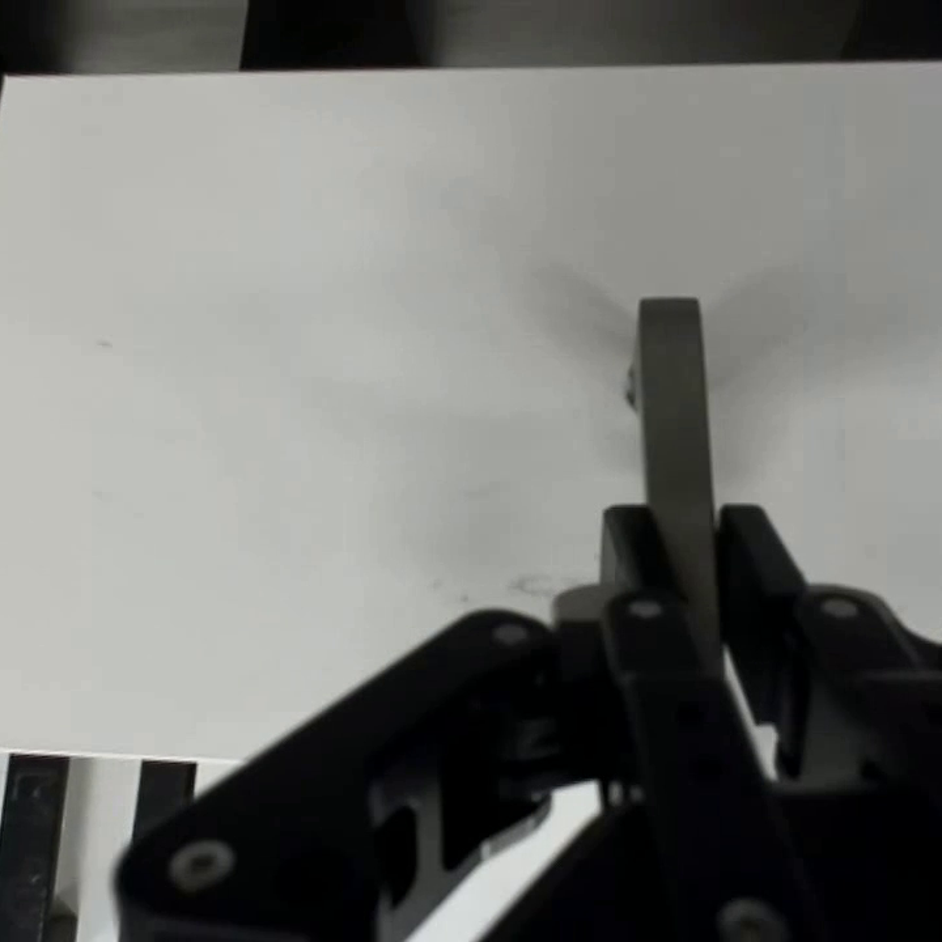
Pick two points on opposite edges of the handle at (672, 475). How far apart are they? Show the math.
Physical size ≈ 1.2 cm
Edges: (643, 477), (711, 473)
Size in the image = √((711 − 643)² + (477 − 473)²) = 68 px
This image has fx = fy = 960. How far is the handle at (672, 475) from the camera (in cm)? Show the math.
Distance from the camera = focal length × physical size / size in the image = 960 × 1.2 / 68 = 16.9 cm
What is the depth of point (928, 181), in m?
0.22
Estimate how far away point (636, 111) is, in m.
0.23
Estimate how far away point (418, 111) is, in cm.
22.8
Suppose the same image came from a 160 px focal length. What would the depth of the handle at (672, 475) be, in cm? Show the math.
Distance from the camera = focal length × physical size / size in the image = 160 × 1.2 / 68 = 2.8 cm
